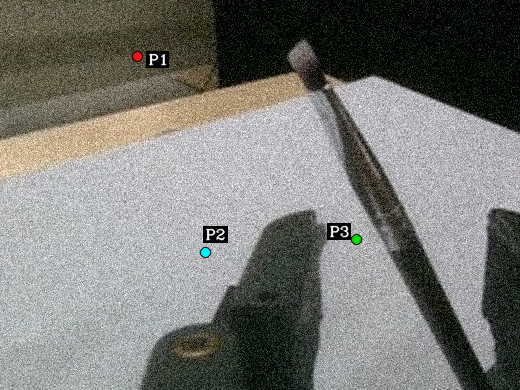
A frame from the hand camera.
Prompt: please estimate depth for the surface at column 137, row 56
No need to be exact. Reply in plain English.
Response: That's 173 cm.

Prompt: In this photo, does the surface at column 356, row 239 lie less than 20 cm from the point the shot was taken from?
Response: No.

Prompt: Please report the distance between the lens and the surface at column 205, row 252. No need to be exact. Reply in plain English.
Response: Roughly 33 cm from the viewpoint.

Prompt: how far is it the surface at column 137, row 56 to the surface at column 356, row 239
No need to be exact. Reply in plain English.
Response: That's roughly 152 cm.

